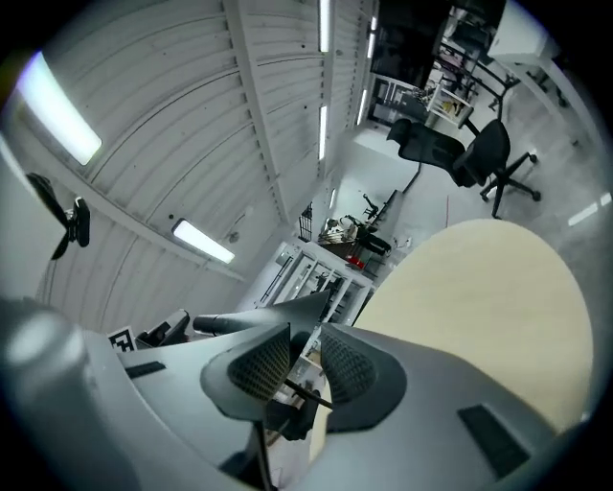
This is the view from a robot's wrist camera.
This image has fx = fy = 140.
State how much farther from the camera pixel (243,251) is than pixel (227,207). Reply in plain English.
I'd say 1.03 meters.
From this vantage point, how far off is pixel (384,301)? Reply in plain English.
Close to 0.68 meters.
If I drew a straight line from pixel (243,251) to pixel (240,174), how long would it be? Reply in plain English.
Around 1.71 meters, point to point.
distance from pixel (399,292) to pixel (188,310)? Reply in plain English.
About 3.25 meters apart.
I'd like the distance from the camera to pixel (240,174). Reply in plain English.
I'd estimate 1.99 meters.
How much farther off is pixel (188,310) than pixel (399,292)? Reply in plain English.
Estimated 1.64 meters.
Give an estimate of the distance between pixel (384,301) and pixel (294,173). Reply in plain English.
Somewhere around 3.43 meters.
